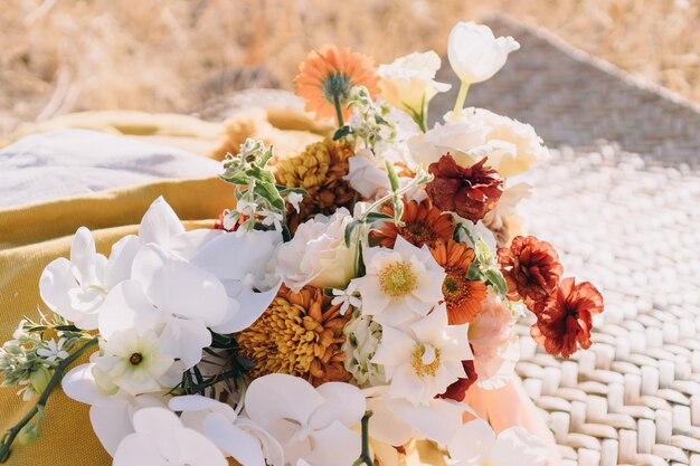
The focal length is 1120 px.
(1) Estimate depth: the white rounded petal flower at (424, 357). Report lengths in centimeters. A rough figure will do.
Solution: In camera coordinates, the white rounded petal flower at (424, 357) has a depth of 73 cm.
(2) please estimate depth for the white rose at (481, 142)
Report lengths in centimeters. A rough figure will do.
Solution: Measured from the camera, the white rose at (481, 142) is 81 cm away.
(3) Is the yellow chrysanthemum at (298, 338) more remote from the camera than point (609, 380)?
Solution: No
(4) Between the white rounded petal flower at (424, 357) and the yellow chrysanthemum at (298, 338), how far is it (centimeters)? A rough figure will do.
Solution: The actual distance between the yellow chrysanthemum at (298, 338) and the white rounded petal flower at (424, 357) is close to 9 cm.
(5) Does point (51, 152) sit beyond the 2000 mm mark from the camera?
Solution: No
